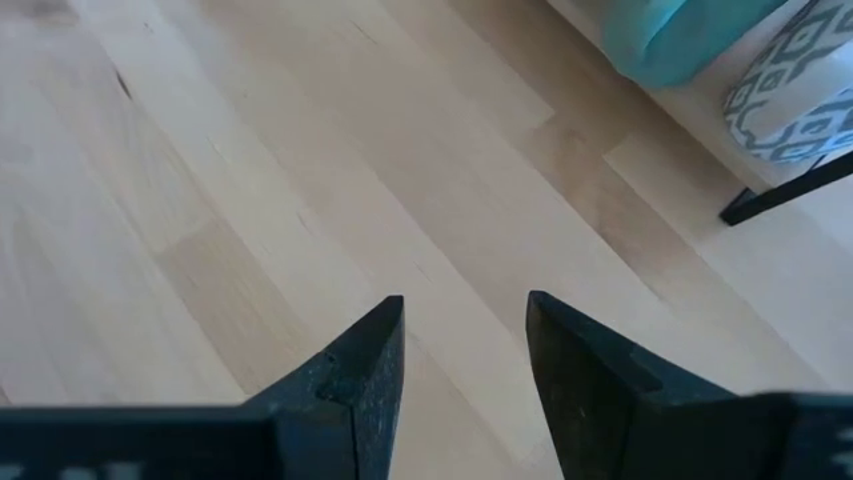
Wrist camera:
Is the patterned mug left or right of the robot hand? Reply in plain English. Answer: Hmm, right.
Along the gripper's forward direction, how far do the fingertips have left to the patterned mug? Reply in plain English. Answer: That'd be 13.5 cm.
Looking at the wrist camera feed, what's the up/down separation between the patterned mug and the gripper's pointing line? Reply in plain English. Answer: You need 4.5 cm up.
